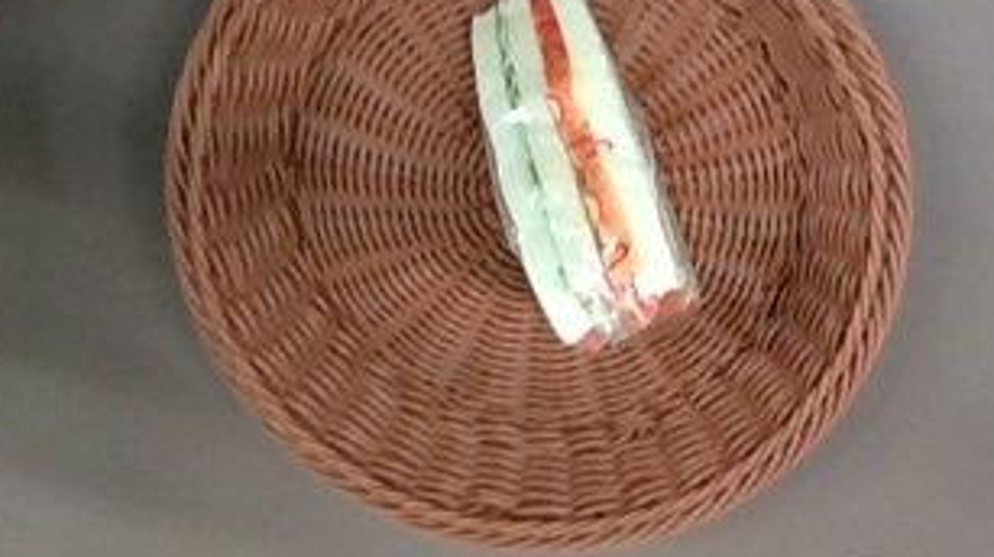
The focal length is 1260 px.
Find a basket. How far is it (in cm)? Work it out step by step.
Position in the image: (335, 354)
Edges: (166, 192), (911, 192)
Apparent span = 911 − 166 = 745 px
Physical span ≈ 29.2 cm
Distance = focal length × physical span / apparent span = 1260 × 29.2 / 745 = 49.4 cm
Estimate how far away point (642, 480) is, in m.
0.534
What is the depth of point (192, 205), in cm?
49.6
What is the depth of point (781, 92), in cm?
51.9
